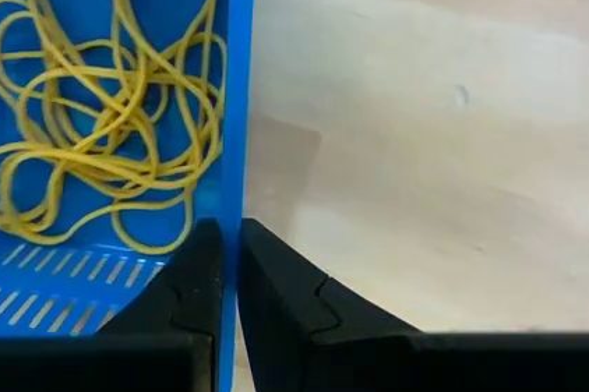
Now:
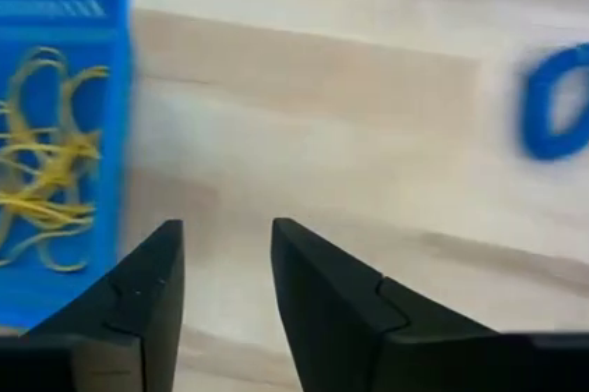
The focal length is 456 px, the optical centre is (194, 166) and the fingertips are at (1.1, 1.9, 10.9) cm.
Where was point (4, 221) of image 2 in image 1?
[57, 183]
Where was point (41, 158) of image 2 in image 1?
[95, 90]
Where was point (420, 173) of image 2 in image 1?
out of view
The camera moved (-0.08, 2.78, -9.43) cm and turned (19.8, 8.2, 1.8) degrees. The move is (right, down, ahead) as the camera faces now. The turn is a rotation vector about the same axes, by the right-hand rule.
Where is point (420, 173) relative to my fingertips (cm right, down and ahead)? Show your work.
Same point in image 1: out of view, so can't triangulate
Depth ~ 22.0 cm
Right of the camera = (x - centre x) * depth / focal length = (420 - 194) * 22.0 / 456 = 10.9 cm
Down from the camera = (y - centre y) * depth / focal length = (173 - 166) * 22.0 / 456 = 0.3 cm
Offset = (right, down, depth) - fingertips = (10.9, 0.3, 22.0) - (1.1, 1.9, 10.9) = (9.8, -1.6, 11.1) cm
Is that point where the fingertips would close? no
